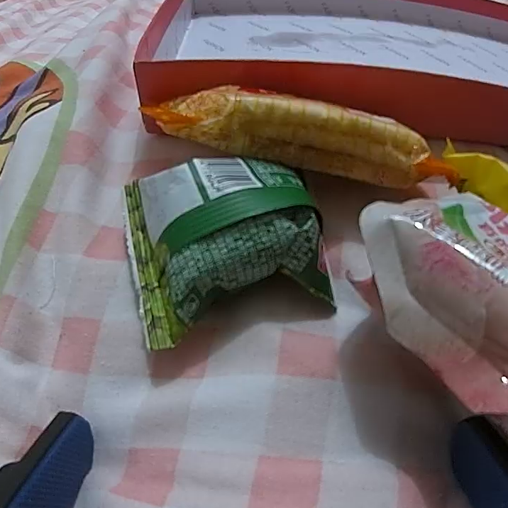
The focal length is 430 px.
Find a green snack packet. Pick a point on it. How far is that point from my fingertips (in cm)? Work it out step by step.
Where the fingertips would meet: pixel (268, 408), depth ≈ 13.1 cm
Green snack packet: pixel (210, 228), depth ≈ 10.7 cm
Forward = object depth − fingertip depth = 10.7 − 13.1 = -2.4 cm
Right of the fingertips ≈ -1.4 cm
Down from the fingertips ≈ -5.2 cm
Straight-line distance = √(forward² + right² + down²) = √((-2.4)² + (-1.4)² + (-5.2)²) = 5.9 cm
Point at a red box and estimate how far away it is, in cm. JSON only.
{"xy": [438, 61], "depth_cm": 22.1}
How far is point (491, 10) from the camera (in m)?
0.250
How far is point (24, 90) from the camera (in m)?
0.188
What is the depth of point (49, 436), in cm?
8.6
